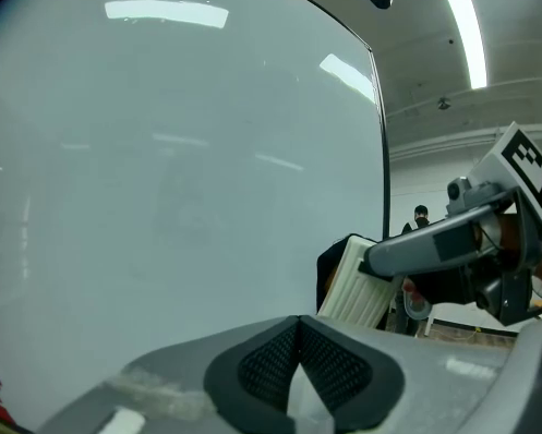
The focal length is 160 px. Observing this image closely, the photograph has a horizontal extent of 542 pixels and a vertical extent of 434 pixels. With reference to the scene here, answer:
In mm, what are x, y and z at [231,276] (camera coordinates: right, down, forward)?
(-38, 56, 150)

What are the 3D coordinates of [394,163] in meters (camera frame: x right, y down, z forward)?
(2.615, -1.225, 2.906)

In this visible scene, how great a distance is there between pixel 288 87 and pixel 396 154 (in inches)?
154.15

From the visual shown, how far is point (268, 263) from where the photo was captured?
0.168 m

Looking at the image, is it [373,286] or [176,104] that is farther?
[176,104]

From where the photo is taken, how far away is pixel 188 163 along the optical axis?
141 millimetres

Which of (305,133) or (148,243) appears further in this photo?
(305,133)

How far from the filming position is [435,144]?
2.198 m

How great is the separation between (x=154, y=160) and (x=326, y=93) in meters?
0.268

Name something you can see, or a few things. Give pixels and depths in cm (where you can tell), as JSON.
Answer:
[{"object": "thin translucent wall", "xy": [305, 400]}, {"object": "eraser", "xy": [360, 278], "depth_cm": 10.6}]

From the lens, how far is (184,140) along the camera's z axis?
14.0 cm

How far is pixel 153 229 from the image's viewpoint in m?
0.124

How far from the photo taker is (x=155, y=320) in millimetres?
114

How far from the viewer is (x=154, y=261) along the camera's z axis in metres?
0.122

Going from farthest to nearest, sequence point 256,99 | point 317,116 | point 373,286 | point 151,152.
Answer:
point 317,116 → point 256,99 → point 151,152 → point 373,286

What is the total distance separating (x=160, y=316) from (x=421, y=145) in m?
4.146

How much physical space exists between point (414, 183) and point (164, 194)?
12.545 feet

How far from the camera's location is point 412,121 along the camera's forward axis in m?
2.320
